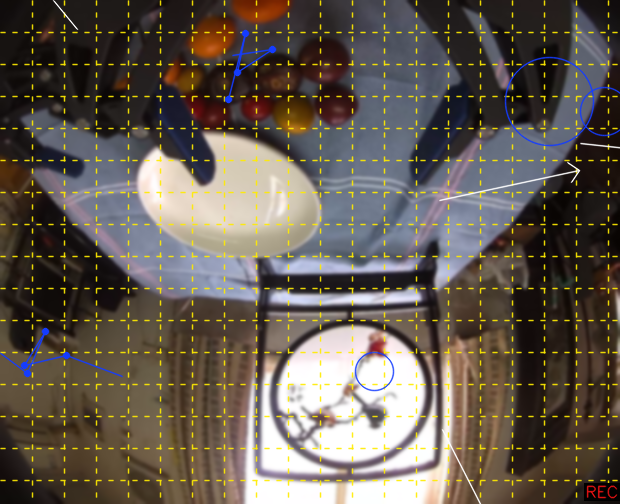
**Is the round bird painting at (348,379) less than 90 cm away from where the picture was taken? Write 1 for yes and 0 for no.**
1

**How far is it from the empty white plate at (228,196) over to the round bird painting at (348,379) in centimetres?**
36.8 cm

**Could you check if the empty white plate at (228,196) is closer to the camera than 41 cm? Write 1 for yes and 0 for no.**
1

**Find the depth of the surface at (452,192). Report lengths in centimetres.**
29.3 cm

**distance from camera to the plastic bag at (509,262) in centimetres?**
86.0 cm

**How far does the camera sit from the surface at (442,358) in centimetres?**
106.1 cm

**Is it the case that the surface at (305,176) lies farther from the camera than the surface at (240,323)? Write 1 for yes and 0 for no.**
0

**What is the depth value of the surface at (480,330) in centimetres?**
106.6 cm

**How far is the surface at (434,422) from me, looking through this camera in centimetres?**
31.9 cm

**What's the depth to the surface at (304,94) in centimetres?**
19.2 cm

